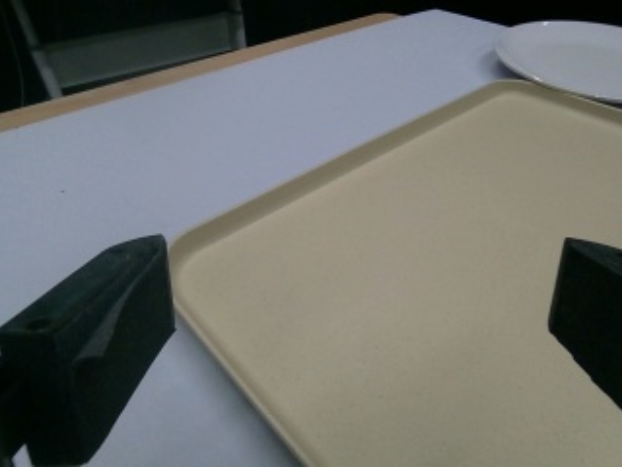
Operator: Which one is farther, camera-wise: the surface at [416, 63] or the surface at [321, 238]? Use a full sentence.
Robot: As for the surface at [416, 63] and the surface at [321, 238], the farther away is the surface at [416, 63].
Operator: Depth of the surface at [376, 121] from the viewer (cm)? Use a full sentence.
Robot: Measured from the camera, the surface at [376, 121] is 37 centimeters away.
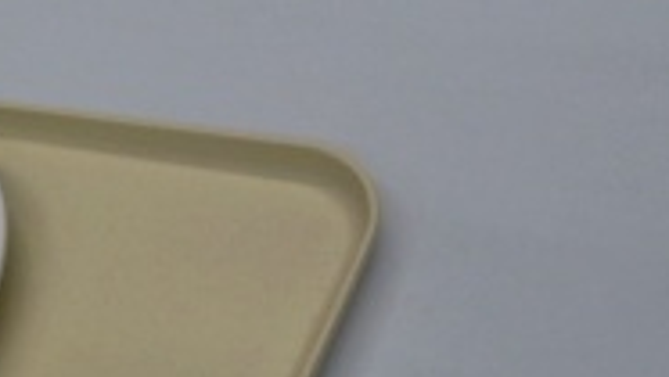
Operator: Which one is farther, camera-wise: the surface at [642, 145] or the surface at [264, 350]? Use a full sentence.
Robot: As for the surface at [642, 145] and the surface at [264, 350], the farther away is the surface at [642, 145].
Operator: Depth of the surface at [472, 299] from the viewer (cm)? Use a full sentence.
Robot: Measured from the camera, the surface at [472, 299] is 22 centimeters away.
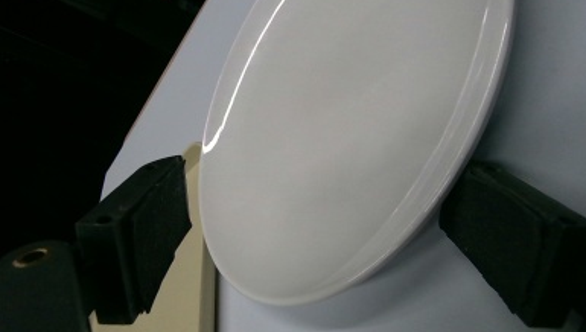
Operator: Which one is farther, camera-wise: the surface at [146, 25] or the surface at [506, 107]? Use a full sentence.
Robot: As for the surface at [146, 25] and the surface at [506, 107], the farther away is the surface at [146, 25].
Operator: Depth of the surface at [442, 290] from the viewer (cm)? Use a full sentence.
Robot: Measured from the camera, the surface at [442, 290] is 10 centimeters away.
